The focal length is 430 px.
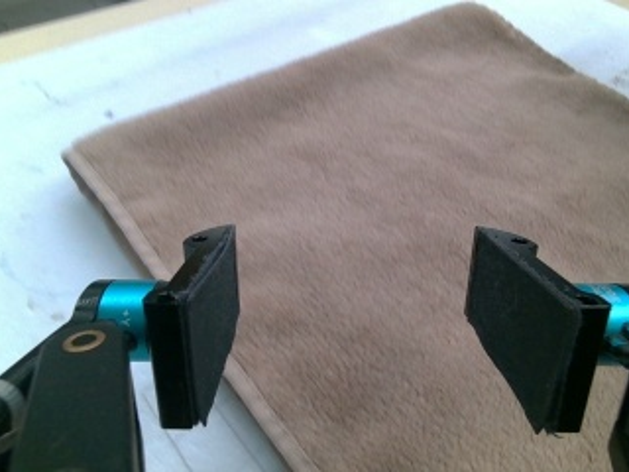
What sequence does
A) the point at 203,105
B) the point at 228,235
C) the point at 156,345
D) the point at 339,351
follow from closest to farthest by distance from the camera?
the point at 156,345
the point at 228,235
the point at 339,351
the point at 203,105

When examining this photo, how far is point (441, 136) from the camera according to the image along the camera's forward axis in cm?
27.9

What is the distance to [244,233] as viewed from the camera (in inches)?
8.53

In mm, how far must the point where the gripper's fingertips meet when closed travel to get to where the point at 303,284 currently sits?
95

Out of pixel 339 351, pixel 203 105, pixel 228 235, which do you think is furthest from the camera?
pixel 203 105

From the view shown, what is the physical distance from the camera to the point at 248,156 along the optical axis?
0.246 m

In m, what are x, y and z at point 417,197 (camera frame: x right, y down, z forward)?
(0.060, -0.022, 0.247)

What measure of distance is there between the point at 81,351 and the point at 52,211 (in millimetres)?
190

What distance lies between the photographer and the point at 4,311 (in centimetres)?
18.5

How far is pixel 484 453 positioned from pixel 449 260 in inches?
3.63

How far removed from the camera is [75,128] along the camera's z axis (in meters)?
0.263

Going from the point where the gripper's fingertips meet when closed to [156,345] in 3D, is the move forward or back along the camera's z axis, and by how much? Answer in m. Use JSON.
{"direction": "back", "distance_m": 0.043}

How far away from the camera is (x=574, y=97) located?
314 millimetres

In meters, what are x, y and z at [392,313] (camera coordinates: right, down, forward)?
(0.037, 0.037, 0.202)

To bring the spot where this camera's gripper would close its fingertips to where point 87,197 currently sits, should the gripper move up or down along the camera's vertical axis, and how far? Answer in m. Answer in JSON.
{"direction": "up", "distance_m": 0.028}

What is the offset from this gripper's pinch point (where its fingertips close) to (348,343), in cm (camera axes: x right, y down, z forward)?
(0.6, 4.0, 7.6)

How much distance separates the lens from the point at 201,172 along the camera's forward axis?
23.3cm

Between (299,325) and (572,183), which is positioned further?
(572,183)

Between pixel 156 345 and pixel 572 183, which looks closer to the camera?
pixel 156 345

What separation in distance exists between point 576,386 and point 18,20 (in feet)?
6.511

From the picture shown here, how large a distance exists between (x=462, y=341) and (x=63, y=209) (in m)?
0.212

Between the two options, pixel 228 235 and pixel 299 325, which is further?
pixel 299 325

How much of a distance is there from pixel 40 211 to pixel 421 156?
0.714ft

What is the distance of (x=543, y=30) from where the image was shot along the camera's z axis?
41.4 cm

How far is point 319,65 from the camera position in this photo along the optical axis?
0.964 ft

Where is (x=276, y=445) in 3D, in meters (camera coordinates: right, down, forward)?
(-0.014, 0.078, 0.159)

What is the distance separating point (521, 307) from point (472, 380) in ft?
0.390
